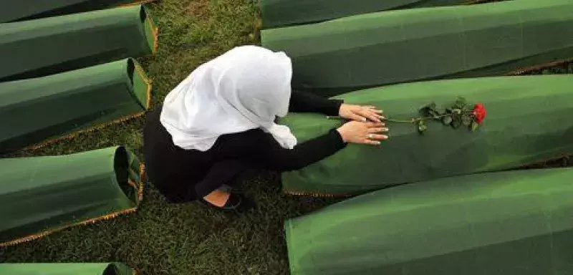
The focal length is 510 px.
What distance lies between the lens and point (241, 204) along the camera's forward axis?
2.05 metres

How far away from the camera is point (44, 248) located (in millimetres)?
2082

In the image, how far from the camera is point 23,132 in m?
2.21

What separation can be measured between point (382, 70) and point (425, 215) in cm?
66

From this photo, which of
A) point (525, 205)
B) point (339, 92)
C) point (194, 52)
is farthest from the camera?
point (194, 52)

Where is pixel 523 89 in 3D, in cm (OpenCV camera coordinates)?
(90, -18, 192)

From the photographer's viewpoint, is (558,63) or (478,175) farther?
(558,63)

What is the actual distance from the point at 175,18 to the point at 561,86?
1.86m

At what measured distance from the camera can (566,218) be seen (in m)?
1.64

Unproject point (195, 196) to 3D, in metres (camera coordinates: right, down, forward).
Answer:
(-0.31, 0.21, 1.77)

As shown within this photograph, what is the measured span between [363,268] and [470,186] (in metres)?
0.48

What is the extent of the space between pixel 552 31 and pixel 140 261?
194cm

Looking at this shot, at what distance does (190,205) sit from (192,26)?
1025mm

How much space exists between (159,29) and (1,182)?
1116 mm

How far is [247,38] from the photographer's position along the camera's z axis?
259 centimetres

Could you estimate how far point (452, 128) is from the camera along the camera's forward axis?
6.00 feet

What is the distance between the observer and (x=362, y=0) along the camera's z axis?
7.68 feet

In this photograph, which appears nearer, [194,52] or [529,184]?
[529,184]

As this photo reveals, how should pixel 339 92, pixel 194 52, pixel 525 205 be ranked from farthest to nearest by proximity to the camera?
1. pixel 194 52
2. pixel 339 92
3. pixel 525 205

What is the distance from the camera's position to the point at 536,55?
2.14m

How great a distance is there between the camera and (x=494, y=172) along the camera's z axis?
1.84 meters

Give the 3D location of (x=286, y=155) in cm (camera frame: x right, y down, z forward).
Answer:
(0, 5, 153)

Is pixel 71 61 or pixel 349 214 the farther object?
pixel 71 61
